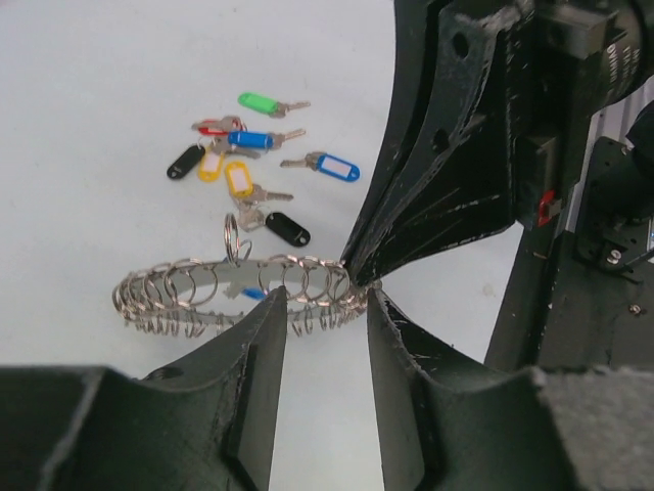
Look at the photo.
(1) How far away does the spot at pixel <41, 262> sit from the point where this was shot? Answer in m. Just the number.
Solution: 0.342
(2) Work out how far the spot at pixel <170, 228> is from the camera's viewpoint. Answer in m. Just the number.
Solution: 0.373
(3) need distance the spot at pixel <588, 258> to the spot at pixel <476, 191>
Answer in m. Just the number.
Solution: 0.300
